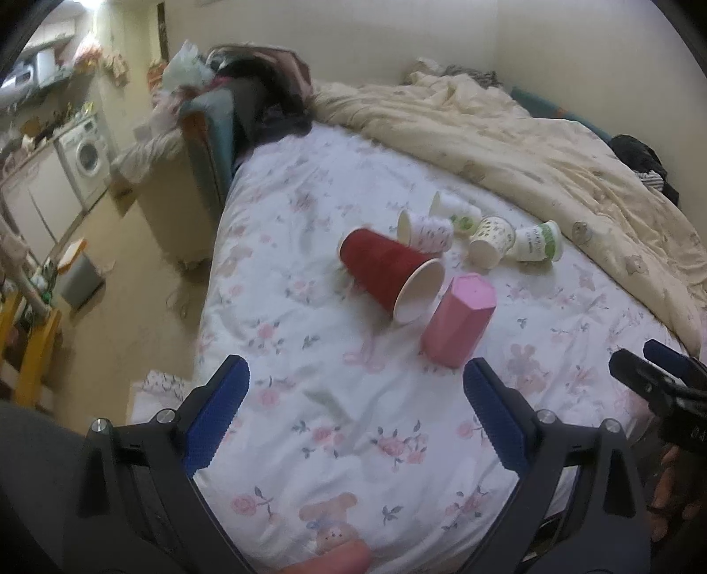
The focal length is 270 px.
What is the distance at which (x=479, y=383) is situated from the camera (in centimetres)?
9.5

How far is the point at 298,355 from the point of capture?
287 mm

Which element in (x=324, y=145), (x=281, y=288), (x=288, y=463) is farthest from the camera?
(x=324, y=145)

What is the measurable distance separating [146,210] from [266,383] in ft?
2.790

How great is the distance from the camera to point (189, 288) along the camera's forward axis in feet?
3.111

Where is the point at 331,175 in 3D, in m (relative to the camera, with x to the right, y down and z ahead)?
(-0.051, -0.235, 0.559)

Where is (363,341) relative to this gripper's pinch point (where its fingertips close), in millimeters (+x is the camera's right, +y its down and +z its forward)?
(9, 32, 173)

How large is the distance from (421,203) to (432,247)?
17.5cm

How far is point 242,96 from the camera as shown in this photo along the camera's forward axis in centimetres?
56.4

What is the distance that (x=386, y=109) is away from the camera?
2.321 feet

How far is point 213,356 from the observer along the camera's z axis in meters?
0.262

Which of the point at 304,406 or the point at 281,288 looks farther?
the point at 281,288

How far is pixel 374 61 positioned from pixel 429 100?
53.7 cm

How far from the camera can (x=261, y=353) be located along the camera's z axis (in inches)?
10.95

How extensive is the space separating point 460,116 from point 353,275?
0.812 m

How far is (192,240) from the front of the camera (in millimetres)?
833

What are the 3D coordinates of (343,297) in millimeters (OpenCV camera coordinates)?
(-14, 18, 348)

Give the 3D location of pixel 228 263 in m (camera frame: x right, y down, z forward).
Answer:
(-0.180, -0.028, 0.358)

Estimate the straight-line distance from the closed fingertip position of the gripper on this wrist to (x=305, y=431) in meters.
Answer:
0.156

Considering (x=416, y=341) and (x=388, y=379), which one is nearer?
(x=388, y=379)

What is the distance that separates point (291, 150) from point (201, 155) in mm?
257

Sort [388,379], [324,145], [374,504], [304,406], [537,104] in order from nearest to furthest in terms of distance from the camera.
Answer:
[374,504], [304,406], [388,379], [324,145], [537,104]

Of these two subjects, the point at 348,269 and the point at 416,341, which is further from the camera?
the point at 348,269

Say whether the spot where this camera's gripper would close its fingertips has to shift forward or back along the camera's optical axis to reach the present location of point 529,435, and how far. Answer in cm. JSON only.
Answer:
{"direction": "back", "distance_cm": 7.2}

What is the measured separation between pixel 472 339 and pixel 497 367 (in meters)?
0.069

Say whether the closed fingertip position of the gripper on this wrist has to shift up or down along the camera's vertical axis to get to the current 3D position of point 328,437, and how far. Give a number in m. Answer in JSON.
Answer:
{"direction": "down", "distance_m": 0.113}

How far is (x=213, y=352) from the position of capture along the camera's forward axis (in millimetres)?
267
